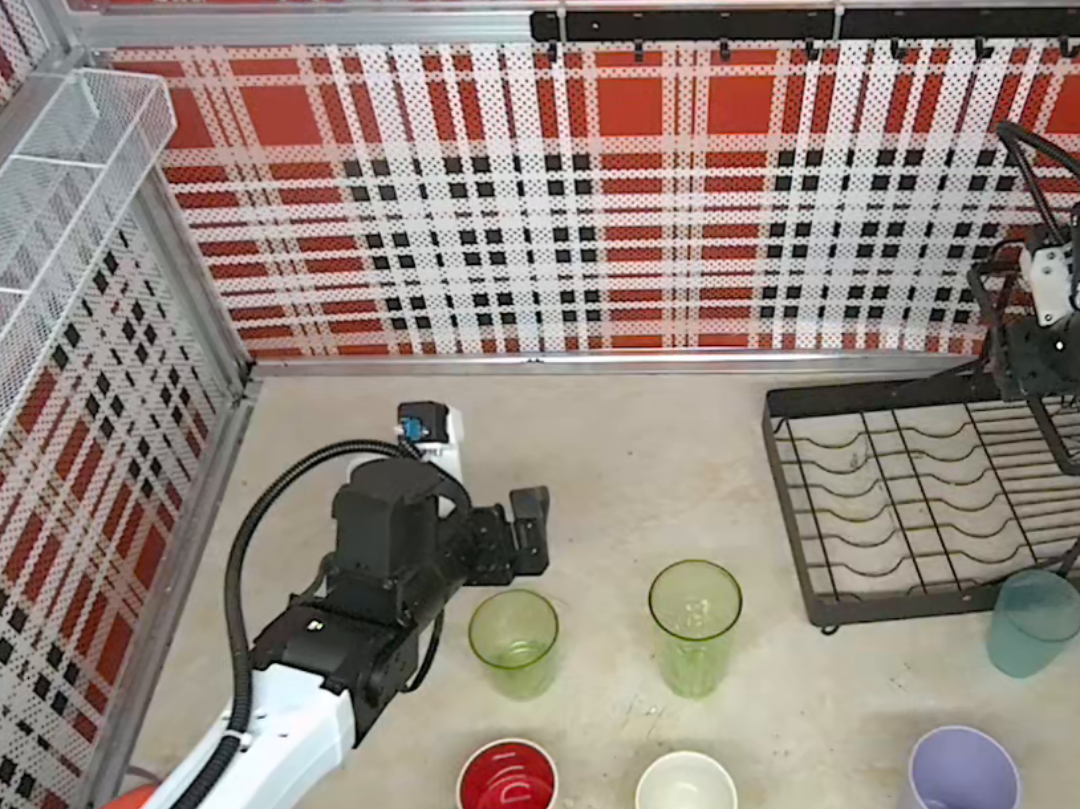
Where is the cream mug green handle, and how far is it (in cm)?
(687, 804), 87.1 cm
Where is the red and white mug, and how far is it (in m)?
(506, 787), 0.866 m
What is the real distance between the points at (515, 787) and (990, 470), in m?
0.622
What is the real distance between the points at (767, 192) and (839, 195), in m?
0.082
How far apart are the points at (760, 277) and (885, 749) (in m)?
0.579
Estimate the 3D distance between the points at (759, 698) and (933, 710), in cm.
16.8
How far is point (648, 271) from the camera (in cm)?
119.7
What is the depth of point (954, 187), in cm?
110.1
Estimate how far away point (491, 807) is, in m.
0.872
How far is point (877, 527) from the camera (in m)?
1.054
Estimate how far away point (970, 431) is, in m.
1.136
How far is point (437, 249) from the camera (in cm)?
116.1
